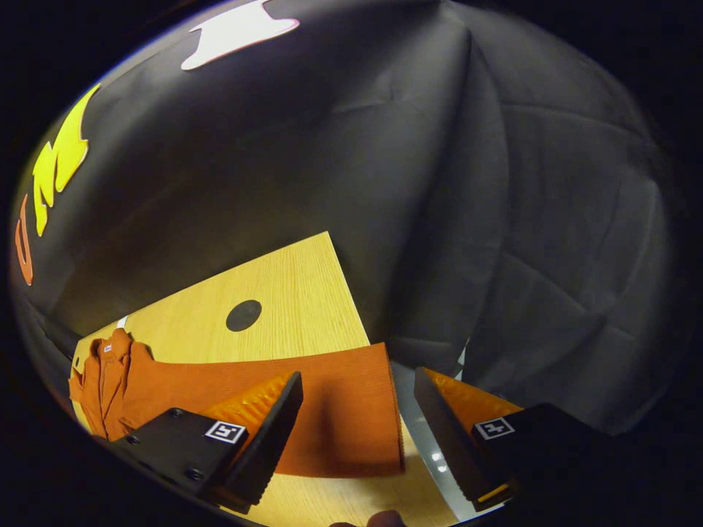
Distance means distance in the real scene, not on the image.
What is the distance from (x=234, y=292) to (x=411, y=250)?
335mm

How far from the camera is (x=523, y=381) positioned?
40.1 centimetres

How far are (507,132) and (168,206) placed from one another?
2.094ft

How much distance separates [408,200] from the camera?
403mm

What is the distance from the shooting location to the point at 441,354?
2.217 feet

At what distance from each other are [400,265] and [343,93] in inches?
14.95

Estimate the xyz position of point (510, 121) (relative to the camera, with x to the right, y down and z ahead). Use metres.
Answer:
(0.302, -0.317, 0.293)

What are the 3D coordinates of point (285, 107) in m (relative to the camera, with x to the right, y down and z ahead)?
(-0.100, -0.265, 0.267)

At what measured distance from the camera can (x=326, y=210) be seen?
383 mm

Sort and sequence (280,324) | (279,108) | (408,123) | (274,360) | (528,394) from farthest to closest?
(528,394) > (408,123) > (279,108) > (280,324) > (274,360)

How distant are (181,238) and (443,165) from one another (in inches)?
19.31

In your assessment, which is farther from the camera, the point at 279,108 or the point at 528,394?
the point at 528,394

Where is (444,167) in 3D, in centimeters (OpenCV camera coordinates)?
(17.0, -20.4, 37.9)

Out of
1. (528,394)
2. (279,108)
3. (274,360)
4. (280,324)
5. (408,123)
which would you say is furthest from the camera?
(528,394)

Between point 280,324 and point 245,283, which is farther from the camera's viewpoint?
point 245,283

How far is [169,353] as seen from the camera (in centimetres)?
22.3

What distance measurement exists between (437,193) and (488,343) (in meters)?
0.473

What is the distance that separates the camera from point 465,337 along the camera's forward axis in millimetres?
623

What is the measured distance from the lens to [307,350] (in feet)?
0.629

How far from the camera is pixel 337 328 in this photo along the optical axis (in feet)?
0.676

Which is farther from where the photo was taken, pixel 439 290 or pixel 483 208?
pixel 439 290

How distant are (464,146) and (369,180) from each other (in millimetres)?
208

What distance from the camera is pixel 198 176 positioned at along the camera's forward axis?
0.286 m
